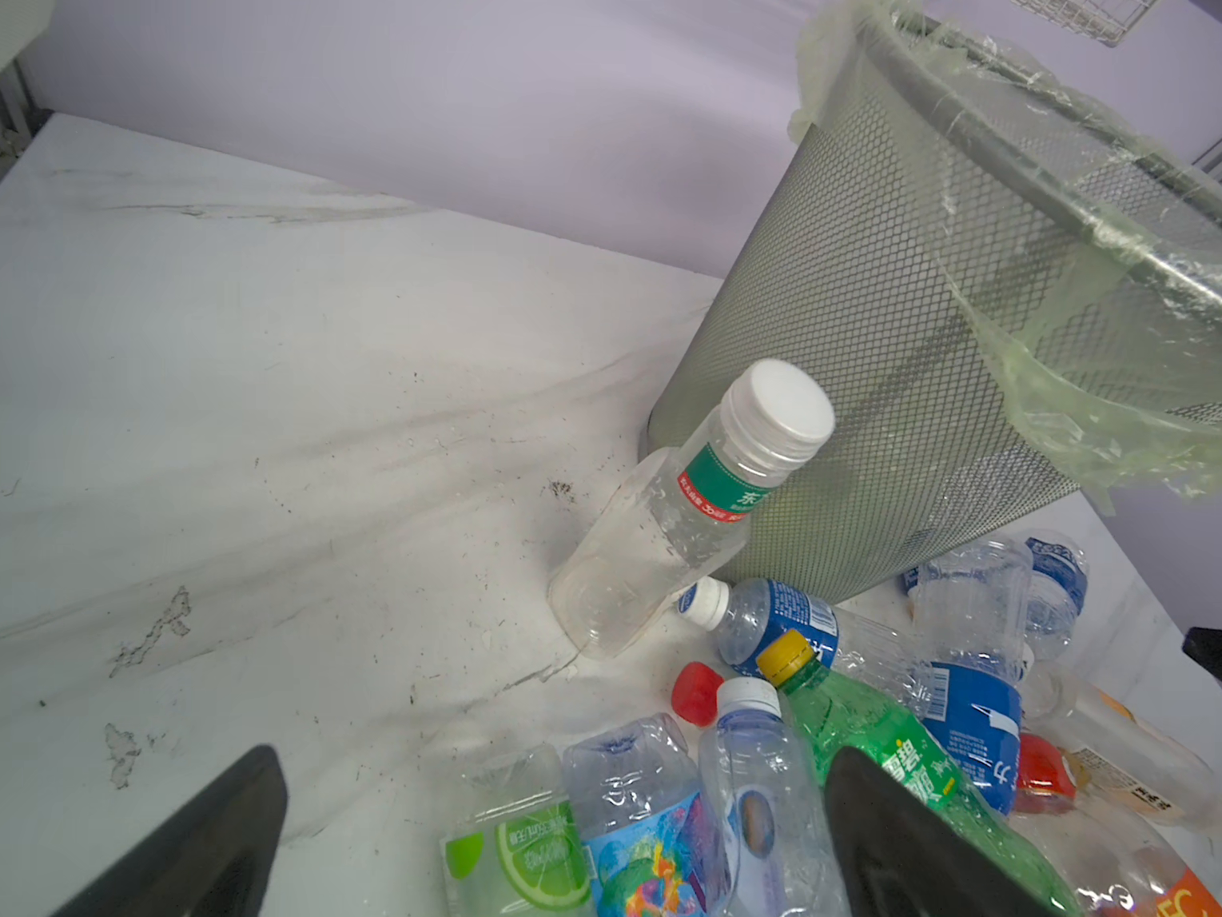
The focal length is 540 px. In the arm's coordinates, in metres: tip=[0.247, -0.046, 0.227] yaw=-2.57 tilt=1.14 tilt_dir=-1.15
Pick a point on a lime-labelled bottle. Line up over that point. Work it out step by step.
Lime-labelled bottle: pixel (522, 871)
Spot straight below the gripper: (412, 869)
Offset right in the image ≈ 0.038 m
Offset up in the image ≈ -0.003 m
Image right, in the arm's axes = (cos(yaw), sin(yaw)) = (cos(-2.57), sin(-2.57)) = (-0.841, -0.541)
Image up, in the arm's axes = (-sin(yaw), cos(yaw)) = (0.541, -0.841)
Move = offset right × image right + offset up × image up = 0.038 × (-0.841, -0.541) + (-0.003) × (0.541, -0.841) = (-0.034, -0.018) m
New position = tip + move = (0.247, -0.046) + (-0.034, -0.018) = (0.213, -0.064) m
Length of the move = √((-0.034)² + (-0.018)²) = 0.038 m
Lined up already (within 0.02 m)? 0.038 ≥ 0.02, so no
